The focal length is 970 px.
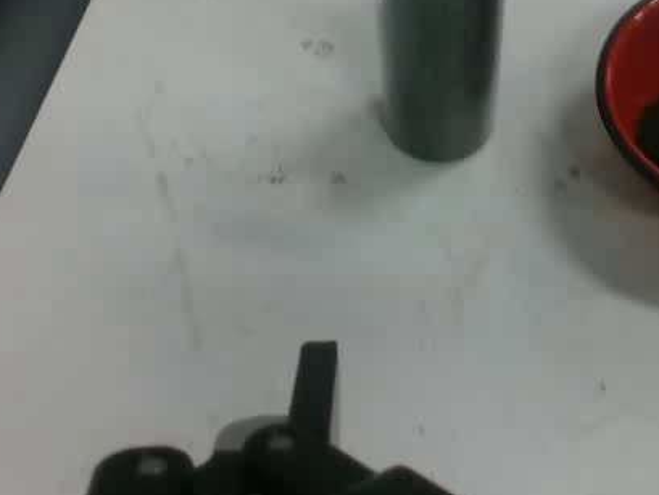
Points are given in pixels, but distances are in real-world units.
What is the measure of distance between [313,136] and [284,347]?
0.430ft

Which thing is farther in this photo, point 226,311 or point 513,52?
point 513,52

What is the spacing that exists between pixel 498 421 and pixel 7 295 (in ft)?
0.878

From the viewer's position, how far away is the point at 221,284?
0.527 meters

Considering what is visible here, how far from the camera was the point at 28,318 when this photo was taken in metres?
0.530

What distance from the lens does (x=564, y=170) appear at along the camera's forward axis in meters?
0.538

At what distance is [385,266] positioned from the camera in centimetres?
52.2

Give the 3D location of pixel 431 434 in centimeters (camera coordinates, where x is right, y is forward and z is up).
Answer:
(4.9, 47.8, -9.1)

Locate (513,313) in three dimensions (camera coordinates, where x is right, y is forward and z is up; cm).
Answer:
(9.5, 50.2, -3.4)

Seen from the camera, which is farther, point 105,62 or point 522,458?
point 105,62

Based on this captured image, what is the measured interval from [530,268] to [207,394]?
179mm

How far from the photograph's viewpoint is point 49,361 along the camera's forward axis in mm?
517

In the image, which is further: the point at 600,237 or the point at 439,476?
the point at 600,237

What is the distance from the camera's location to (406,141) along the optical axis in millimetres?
538

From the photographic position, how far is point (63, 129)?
0.585 m

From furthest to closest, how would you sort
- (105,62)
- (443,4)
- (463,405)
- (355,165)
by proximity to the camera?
(105,62)
(355,165)
(463,405)
(443,4)

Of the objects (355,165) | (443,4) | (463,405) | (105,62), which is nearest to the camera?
(443,4)

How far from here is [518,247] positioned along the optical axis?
1.702 feet

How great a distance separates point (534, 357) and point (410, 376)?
0.208 ft

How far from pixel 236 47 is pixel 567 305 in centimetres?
25.8

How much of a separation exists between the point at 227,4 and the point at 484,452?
32.4 centimetres

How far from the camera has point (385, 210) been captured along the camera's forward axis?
21.17 inches

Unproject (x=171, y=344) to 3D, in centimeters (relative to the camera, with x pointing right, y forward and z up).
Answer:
(-8.1, 51.4, -5.0)
